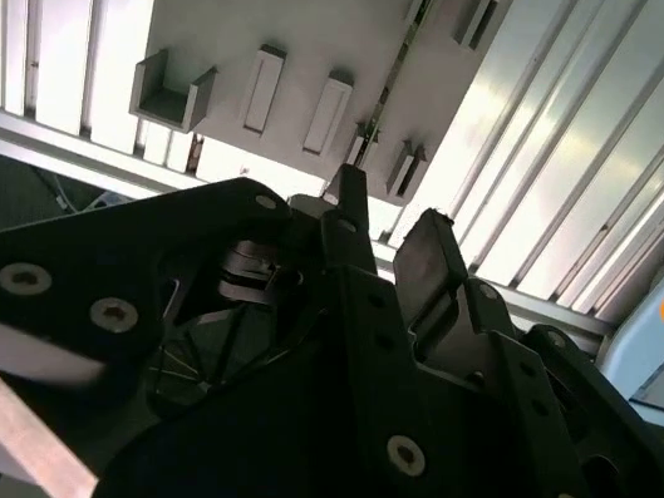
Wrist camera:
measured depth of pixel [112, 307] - 0.070 m
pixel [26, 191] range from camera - 1.357 m
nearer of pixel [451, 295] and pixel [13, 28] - Pixel [451, 295]
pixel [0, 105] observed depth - 0.366 m
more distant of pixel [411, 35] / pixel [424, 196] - Pixel [424, 196]
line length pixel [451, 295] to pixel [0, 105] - 0.380 m
